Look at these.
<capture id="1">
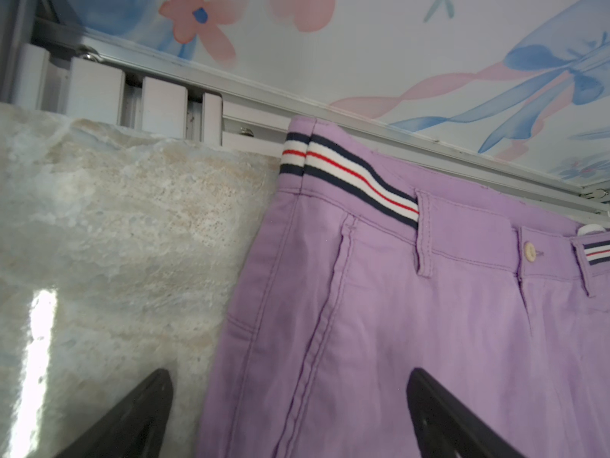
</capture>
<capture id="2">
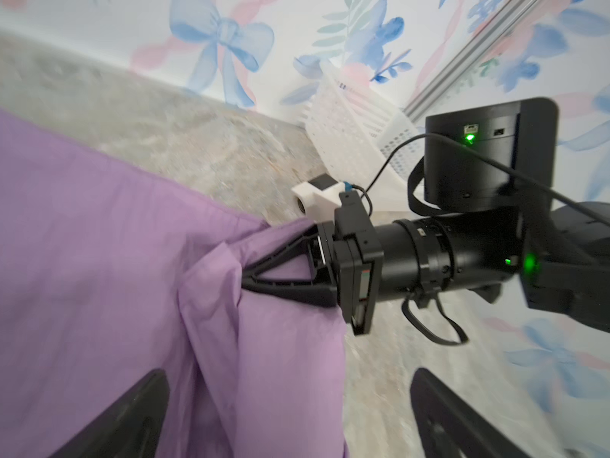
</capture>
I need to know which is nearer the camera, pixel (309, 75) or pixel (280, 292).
pixel (280, 292)
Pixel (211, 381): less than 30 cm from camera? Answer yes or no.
yes
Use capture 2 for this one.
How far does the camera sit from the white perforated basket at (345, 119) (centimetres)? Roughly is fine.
41 cm
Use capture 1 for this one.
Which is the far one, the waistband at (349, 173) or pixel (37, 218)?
the waistband at (349, 173)
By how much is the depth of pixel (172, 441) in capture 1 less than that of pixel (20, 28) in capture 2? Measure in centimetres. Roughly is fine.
13 cm
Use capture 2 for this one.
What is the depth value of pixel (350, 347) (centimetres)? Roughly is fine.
28 cm
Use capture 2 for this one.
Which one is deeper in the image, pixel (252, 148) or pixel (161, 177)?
pixel (252, 148)
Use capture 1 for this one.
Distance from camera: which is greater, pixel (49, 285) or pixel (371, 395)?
pixel (371, 395)
